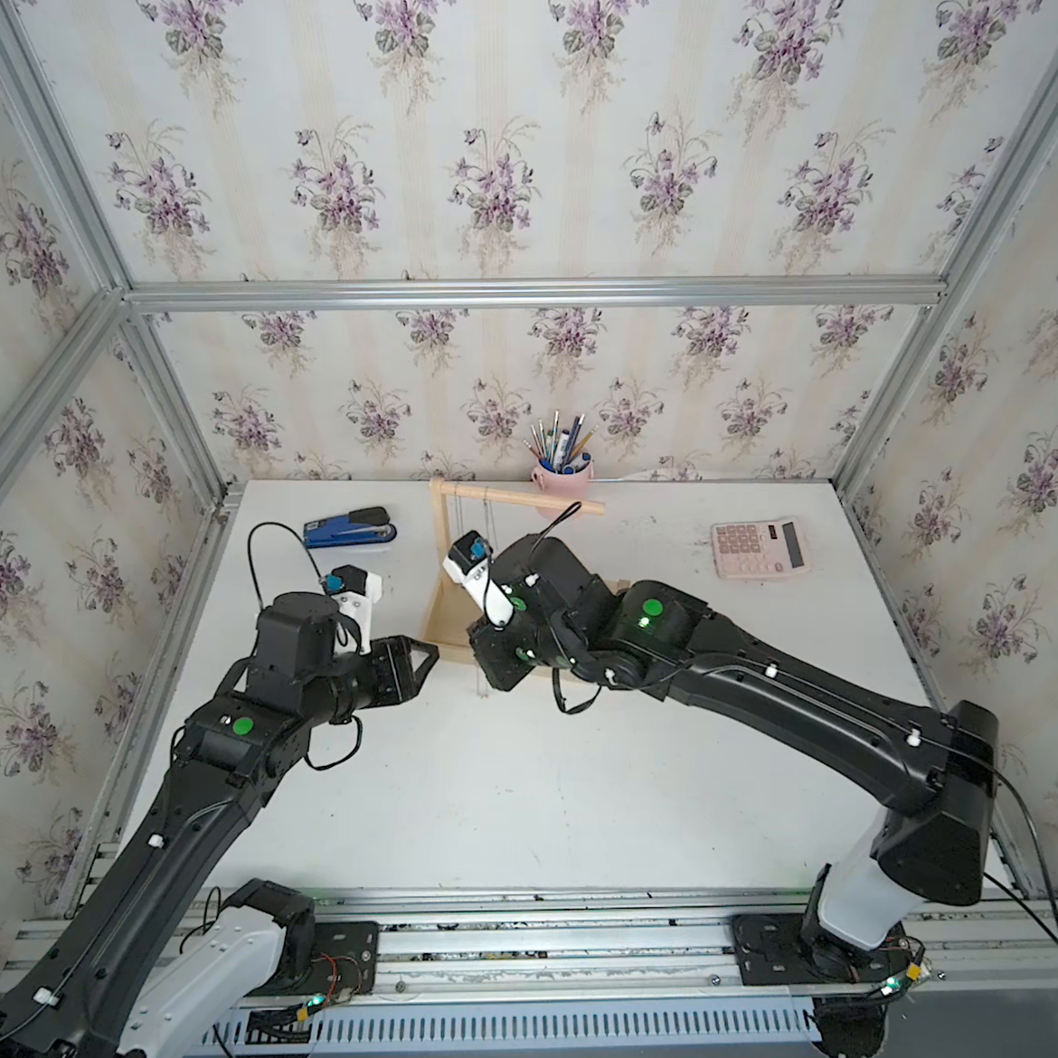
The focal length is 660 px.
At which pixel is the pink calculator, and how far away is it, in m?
(743, 551), 1.116 m
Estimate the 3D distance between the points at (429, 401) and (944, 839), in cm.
92.9
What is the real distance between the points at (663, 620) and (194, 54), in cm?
82.8
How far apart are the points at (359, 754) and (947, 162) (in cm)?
102.8
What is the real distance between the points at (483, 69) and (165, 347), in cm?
61.6
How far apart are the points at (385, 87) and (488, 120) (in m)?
0.129
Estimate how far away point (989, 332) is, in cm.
92.5
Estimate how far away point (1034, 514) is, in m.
0.855
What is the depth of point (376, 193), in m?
0.890
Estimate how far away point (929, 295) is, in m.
0.970
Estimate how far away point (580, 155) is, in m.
0.860
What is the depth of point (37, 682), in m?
0.811
